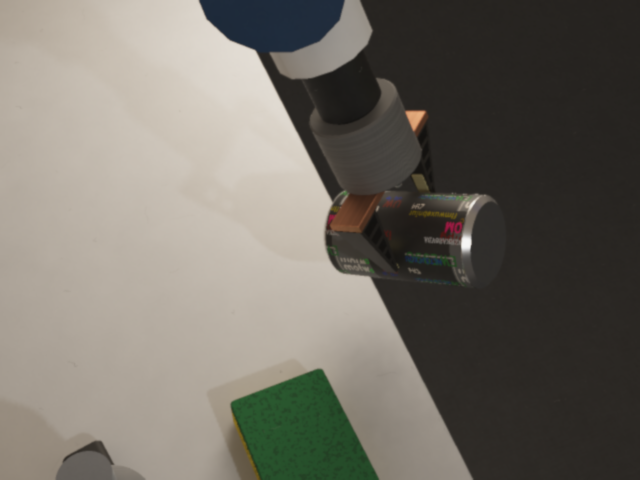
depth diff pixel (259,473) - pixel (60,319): -12 cm
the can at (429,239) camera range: 61 cm
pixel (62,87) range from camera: 92 cm
